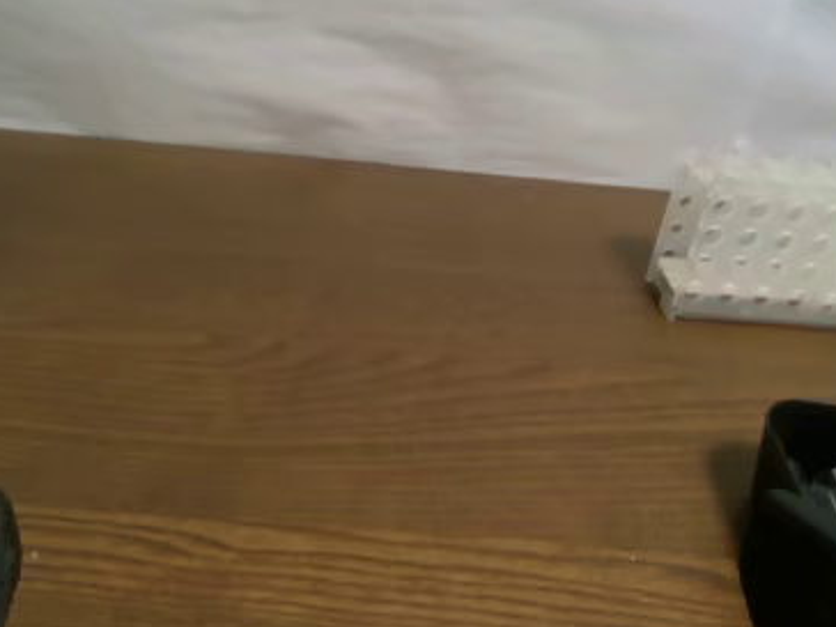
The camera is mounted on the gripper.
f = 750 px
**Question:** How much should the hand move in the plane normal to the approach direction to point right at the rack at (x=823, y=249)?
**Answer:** right 9.9 inches and down 4.8 inches

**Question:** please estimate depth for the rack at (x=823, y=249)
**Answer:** 17.7 inches

